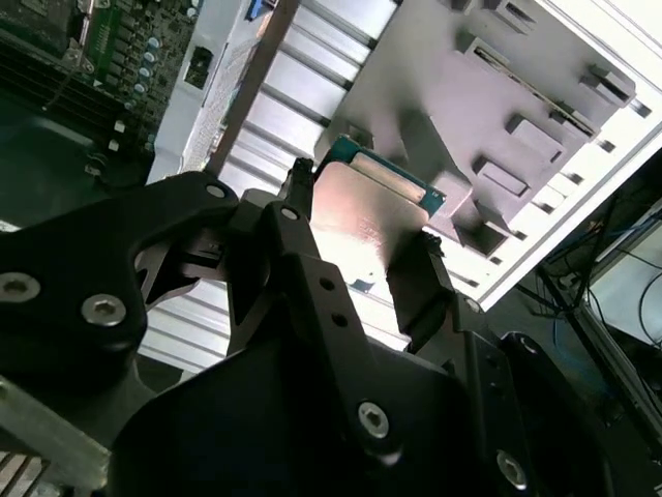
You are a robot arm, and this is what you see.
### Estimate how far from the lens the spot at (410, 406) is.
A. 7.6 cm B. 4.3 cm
A. 7.6 cm

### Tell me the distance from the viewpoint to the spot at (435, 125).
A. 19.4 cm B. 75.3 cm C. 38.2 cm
C. 38.2 cm

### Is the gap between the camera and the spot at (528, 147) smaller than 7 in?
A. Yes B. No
B. No

